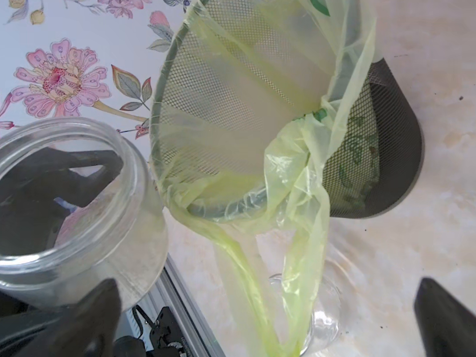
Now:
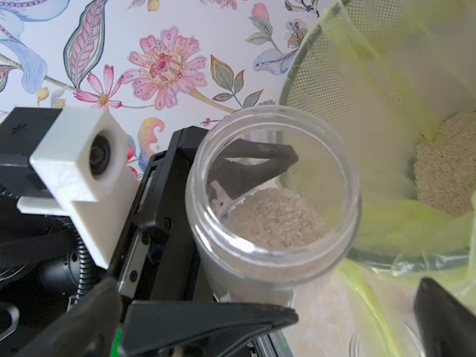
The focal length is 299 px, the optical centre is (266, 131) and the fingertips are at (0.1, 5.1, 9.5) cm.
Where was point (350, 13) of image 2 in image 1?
[211, 11]
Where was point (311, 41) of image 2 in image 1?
[180, 38]
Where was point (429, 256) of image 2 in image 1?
[246, 195]
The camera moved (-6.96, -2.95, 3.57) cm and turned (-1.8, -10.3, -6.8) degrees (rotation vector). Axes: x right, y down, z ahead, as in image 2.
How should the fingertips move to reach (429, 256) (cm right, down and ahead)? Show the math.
Match in image 1: (246, 195)
Lens distortion: small
Corrected for the turn = (246, 195) rotated by (1.8, 10.3, 6.8) degrees = (293, 186)
Shift in x = 293 - 429 = -136 px
Pixels from centre = 293 - 266 = 27 px
Depth = (focal length · move right - pixels from centre · move ahead) / shift = (299 · (-6.96) - 27 · 3.57) / (-136) = (-2081.04 - 96.39) / (-136) = -2177.43 / (-136) = 16.0 cm
Right of the camera ≈ 8.8 cm
Down from the camera ≈ 6.2 cm
Offset = (right, down, depth) - fingertips = (8.8, 6.2, 16.0) - (0.1, 5.1, 9.5) = (8.7, 1.1, 6.5) cm
Would closing now pinch that exact spot? no
